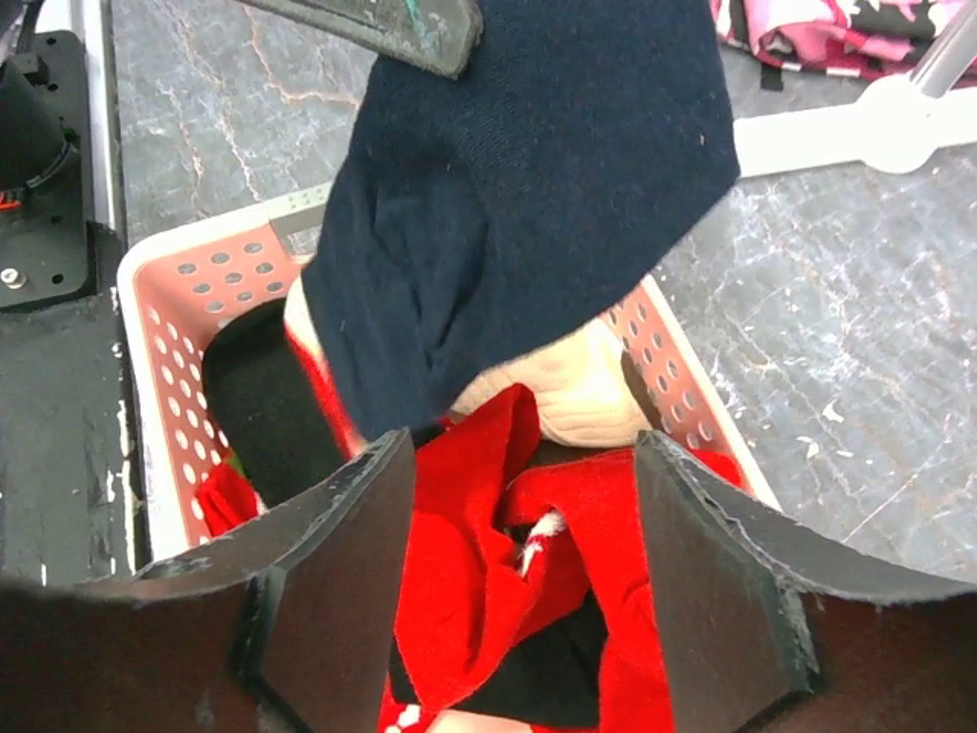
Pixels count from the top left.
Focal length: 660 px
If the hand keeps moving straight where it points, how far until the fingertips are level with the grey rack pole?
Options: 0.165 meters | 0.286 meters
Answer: 0.286 meters
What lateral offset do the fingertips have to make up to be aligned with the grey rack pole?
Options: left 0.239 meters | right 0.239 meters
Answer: right 0.239 meters
